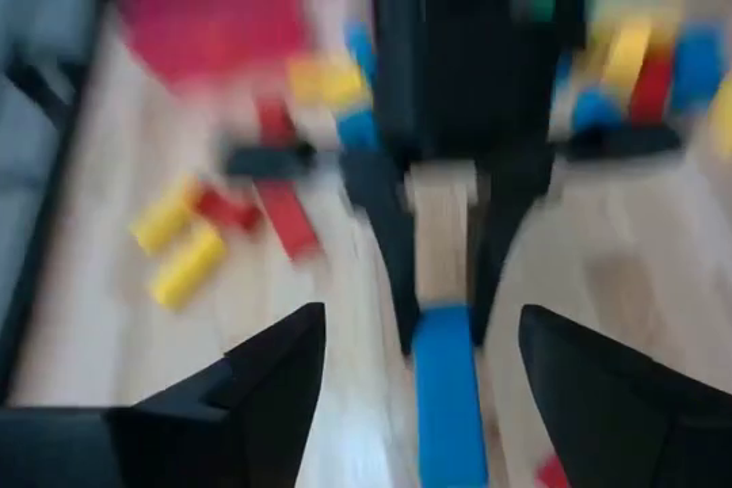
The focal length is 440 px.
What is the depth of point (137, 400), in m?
0.358
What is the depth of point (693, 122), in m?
0.384
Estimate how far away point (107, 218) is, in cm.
44.5
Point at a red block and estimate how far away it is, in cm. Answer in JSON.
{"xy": [655, 76], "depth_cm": 39.3}
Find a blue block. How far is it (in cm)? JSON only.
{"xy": [453, 465], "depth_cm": 15.4}
